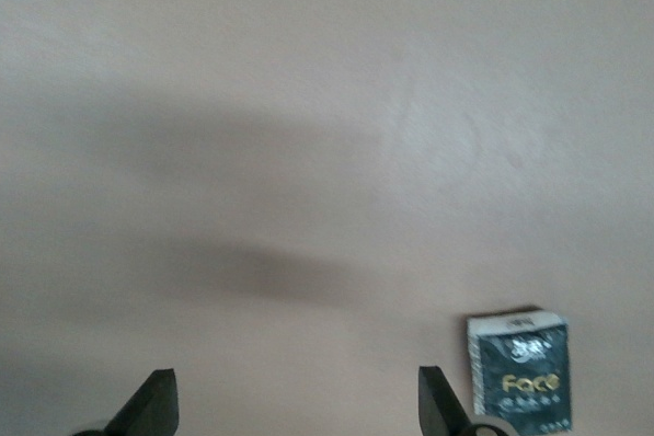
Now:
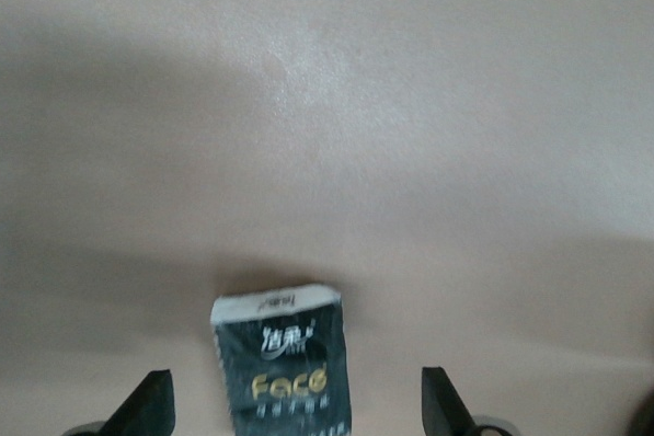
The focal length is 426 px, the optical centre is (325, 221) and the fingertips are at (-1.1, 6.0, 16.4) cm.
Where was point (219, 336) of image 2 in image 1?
[480, 344]
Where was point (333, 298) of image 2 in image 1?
[562, 321]
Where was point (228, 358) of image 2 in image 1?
[486, 361]
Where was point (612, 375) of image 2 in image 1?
out of view
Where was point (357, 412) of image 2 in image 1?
[579, 408]
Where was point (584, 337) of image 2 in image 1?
out of view
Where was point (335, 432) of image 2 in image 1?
[561, 424]
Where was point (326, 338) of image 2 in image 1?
[558, 350]
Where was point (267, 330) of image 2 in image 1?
[516, 341]
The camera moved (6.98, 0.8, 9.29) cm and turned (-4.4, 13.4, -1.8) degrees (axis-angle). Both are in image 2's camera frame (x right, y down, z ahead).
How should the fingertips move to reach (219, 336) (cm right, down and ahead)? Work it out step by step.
In image 1: (480, 344)
Lens distortion: small
Corrected for the turn = (480, 344) rotated by (4.4, -13.4, 1.8) degrees = (369, 307)
Parallax in x = 369 - 219 = 150 px
Pixels from centre = 369 - 325 = 44 px
Depth = (focal length * move right - pixels from centre * move ahead) / parallax = (426 * 6.98 - 44 * 9.29) / 150 = (2973.48 - 408.76) / 150 = 2564.72 / 150 = 17.1 cm
Right of the camera = (x - centre x) * depth / focal length = (219 - 325) * 17.1 / 426 = -4.3 cm
Down from the camera = (y - centre y) * depth / focal length = (336 - 221) * 17.1 / 426 = 4.6 cm
From the fingertips = (right, down, depth) - fingertips = (-4.3, 4.6, 17.1) - (-1.1, 6.0, 16.4) = (-3.2, -1.4, 0.7) cm
Between the fingers? maybe
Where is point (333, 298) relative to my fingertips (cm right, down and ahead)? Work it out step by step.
In image 1: (562, 321)
Lens distortion: small
Corrected for the turn = (562, 321) rotated by (4.4, -13.4, 1.8) degrees = (440, 285)
Parallax in x = 440 - 333 = 107 px
Pixels from centre = 440 - 325 = 115 px
Depth = (focal length * move right - pixels from centre * move ahead) / parallax = (426 * 6.98 - 115 * 9.29) / 107 = (2973.48 - 1068.35) / 107 = 1905.13 / 107 = 17.8 cm
Right of the camera = (x - centre x) * depth / focal length = (333 - 325) * 17.8 / 426 = 0.3 cm
Down from the camera = (y - centre y) * depth / focal length = (298 - 221) * 17.8 / 426 = 3.2 cm
From the fingertips = (right, down, depth) - fingertips = (0.3, 3.2, 17.8) - (-1.1, 6.0, 16.4) = (1.4, -2.8, 1.4) cm
Between the fingers? no
